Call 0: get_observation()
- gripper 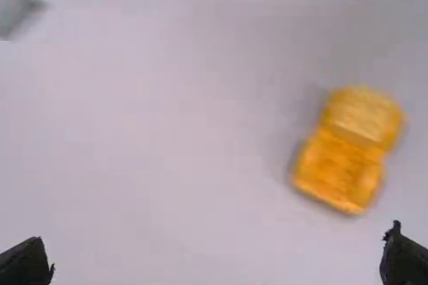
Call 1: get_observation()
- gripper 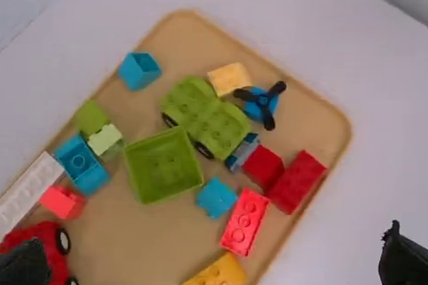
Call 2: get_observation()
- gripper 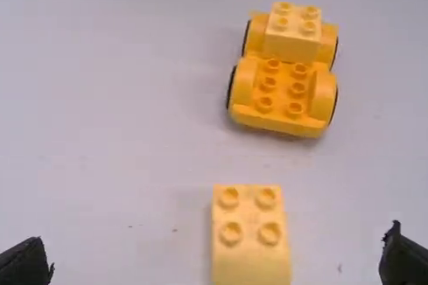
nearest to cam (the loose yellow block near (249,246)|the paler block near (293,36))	loose yellow block
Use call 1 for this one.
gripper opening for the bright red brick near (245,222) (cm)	3.3
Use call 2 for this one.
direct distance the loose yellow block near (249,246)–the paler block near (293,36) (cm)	12.3
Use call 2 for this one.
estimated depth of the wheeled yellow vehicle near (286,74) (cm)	20.4
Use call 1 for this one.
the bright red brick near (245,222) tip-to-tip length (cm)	6.4
